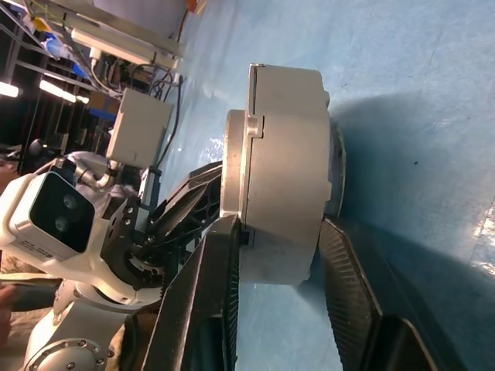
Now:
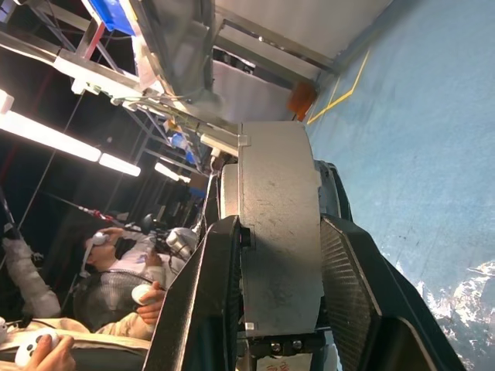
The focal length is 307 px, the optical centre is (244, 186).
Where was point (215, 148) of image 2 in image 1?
[93, 47]
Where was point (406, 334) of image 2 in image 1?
on the gripper
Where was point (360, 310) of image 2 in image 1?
on the gripper
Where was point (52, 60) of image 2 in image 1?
out of view
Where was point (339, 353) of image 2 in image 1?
on the gripper
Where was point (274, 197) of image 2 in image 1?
moved
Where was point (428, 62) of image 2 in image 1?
out of view
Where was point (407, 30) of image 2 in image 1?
out of view
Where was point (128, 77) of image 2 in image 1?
out of view
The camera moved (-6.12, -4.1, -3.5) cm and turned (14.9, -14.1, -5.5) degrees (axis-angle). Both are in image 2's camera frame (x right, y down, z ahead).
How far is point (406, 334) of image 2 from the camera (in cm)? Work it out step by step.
In image 1: it moves with the camera, so can't triangulate
Depth: about 5.8 cm
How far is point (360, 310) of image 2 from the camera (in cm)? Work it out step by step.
In image 1: it moves with the camera, so can't triangulate
Depth: about 6.5 cm
